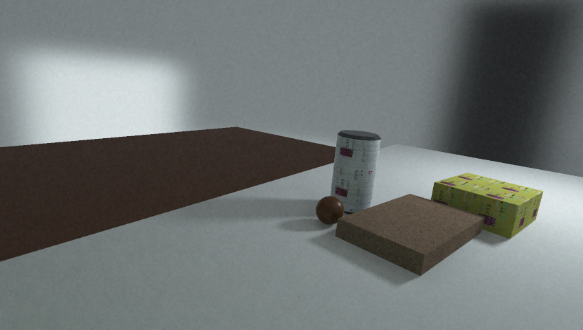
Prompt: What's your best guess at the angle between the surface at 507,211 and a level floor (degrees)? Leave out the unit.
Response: 90

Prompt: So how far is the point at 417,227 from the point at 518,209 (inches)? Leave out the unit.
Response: 6.5

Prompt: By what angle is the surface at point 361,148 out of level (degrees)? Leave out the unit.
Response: 90

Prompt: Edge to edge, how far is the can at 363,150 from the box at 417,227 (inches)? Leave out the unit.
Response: 0.9

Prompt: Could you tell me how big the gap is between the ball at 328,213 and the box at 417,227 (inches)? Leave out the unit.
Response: 0.5

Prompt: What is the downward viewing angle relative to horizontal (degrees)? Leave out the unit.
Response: 14

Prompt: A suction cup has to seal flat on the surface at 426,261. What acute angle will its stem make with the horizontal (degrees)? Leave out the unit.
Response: 1

